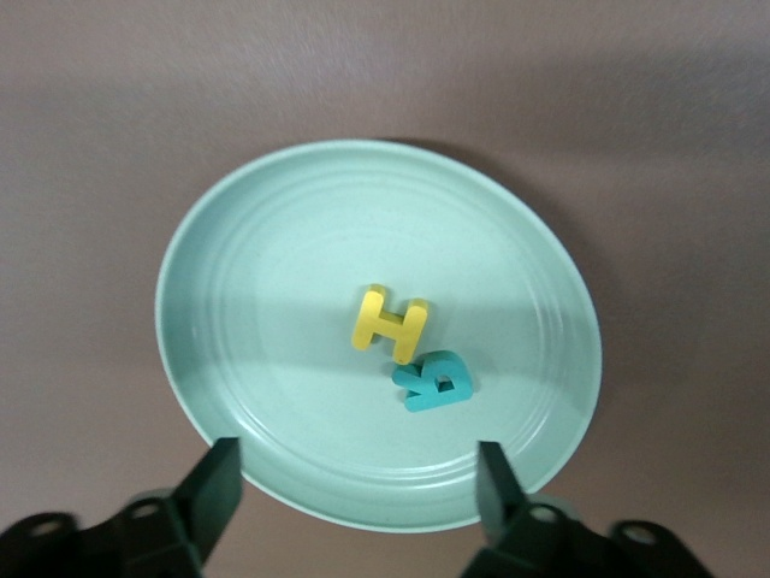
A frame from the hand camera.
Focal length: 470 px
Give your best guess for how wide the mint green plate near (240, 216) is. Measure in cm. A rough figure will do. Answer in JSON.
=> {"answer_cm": 19}
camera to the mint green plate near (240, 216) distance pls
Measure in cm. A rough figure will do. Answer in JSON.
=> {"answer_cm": 20}
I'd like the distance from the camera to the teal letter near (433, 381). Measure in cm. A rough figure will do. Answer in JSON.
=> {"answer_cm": 22}
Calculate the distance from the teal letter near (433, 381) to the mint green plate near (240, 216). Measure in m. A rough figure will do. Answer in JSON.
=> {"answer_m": 0.12}
